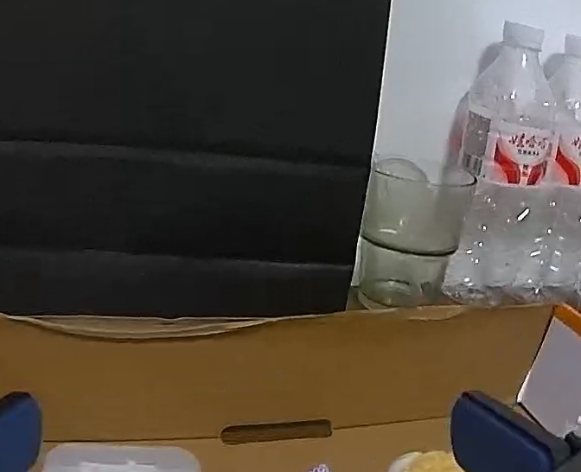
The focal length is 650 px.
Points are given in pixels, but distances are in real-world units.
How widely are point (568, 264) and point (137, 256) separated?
365mm

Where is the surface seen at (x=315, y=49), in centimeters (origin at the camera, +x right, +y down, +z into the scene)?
(1.4, -10.2, 34.3)

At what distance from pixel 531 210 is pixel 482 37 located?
141mm

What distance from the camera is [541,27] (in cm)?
48.6

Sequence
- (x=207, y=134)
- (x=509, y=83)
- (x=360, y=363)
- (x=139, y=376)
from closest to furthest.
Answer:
(x=139, y=376) → (x=360, y=363) → (x=207, y=134) → (x=509, y=83)

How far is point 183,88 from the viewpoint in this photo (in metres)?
0.34

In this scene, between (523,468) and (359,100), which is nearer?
(523,468)

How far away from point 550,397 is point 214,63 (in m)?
0.27

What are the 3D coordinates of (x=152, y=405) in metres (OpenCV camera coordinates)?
(-0.066, 0.081, 0.298)

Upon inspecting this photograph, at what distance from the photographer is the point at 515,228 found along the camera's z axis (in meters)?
0.49

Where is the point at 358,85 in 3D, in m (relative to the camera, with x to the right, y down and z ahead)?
(0.038, -0.084, 0.353)

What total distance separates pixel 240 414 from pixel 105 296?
0.11 meters

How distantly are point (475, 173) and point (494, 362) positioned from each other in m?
0.18

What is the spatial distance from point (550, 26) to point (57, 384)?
1.493ft

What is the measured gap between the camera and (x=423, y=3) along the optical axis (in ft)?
1.52

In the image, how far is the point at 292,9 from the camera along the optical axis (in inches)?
13.19

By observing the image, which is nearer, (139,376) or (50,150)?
(139,376)

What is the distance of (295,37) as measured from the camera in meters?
0.34

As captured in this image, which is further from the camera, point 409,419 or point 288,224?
point 288,224

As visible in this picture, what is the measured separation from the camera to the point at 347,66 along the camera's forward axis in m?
0.35

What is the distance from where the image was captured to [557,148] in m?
0.47

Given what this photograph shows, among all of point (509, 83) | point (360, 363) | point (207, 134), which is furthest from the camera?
point (509, 83)

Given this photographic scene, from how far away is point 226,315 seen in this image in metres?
0.39
